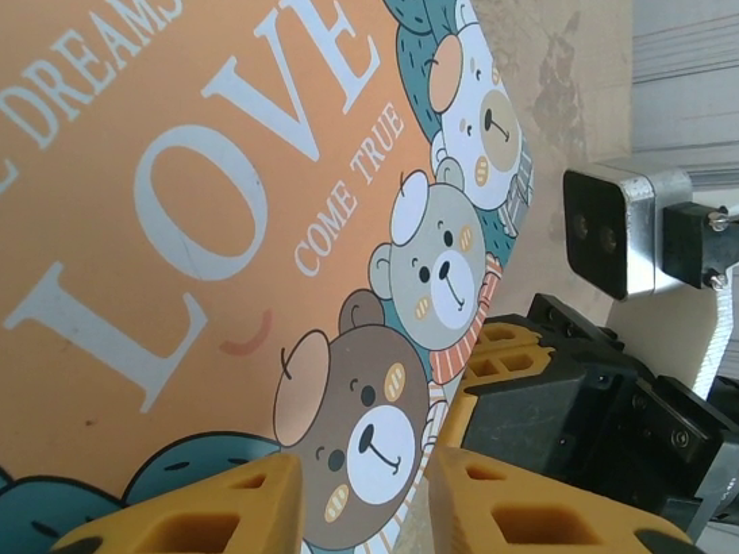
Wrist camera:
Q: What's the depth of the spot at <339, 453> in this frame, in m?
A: 0.112 m.
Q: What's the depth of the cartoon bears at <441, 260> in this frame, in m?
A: 0.140 m.
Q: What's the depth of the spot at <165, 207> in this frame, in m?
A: 0.079 m.
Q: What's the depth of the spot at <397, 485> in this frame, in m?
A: 0.129 m.
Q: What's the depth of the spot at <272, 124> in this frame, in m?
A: 0.095 m.
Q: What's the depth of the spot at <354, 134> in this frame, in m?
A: 0.112 m.
